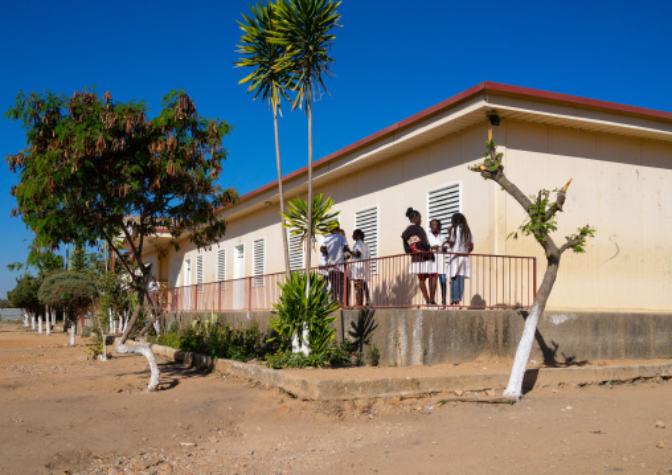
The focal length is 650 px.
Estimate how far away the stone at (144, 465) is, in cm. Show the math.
Edge pixels: (132, 465), (159, 462)
Physical span ~ 25.7 cm
Apparent span = sqrt((159 - 132)**2 + (465 - 462)**2) = 27 px
Distance = focal length * physical span / apparent span = 650 * 25.7 / 27 = 618.7 cm
